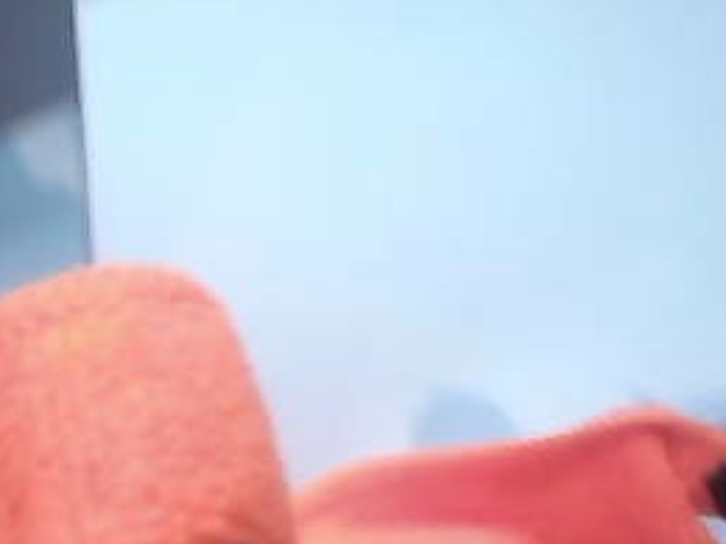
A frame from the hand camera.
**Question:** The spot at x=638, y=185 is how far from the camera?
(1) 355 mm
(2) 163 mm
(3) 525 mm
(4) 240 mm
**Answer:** 3

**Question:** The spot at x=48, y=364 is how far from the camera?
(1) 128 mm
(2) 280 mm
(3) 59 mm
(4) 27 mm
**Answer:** 1

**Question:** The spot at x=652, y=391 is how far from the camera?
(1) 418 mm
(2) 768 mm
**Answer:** 1

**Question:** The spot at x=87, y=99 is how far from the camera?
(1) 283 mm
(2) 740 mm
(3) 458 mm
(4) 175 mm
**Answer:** 3

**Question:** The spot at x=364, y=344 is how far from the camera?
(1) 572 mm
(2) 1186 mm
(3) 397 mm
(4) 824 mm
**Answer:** 3

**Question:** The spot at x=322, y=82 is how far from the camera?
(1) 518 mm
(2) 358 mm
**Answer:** 1

